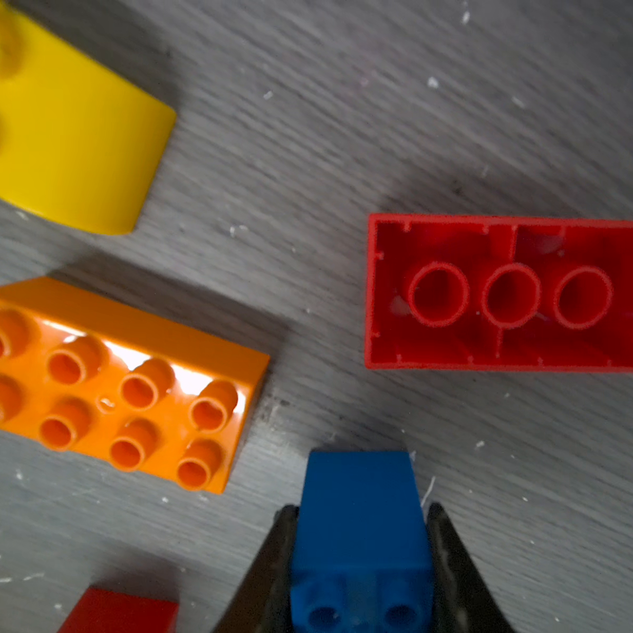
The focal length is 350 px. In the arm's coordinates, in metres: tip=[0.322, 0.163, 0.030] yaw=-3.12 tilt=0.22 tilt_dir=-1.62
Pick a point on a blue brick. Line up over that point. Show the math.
Blue brick: at (359, 547)
Where the gripper would land: (367, 521)
Offset right in the picture ≈ -0.002 m
Offset up in the picture ≈ 0.007 m (measured in the arm's xy plane; from this camera angle, the point appears below the landing spot)
Picture right, in the arm's axes = (cos(yaw), sin(yaw)) = (cos(-3.12), sin(-3.12)) = (-1.000, -0.022)
Picture up, in the arm's axes = (-sin(yaw), cos(yaw)) = (0.022, -1.000)
Move = offset right * picture right + offset up * picture up = -0.002 * (-1.000, -0.022) + 0.007 * (0.022, -1.000) = (0.002, -0.007) m
Goal = tip + move = (0.322, 0.163) + (0.002, -0.007) = (0.324, 0.156) m
Length of the move = sqrt(0.002^2 + (-0.007)^2) = 0.007 m
Lined up before moving (within 0.02 m)? 0.007 < 0.02, so yes
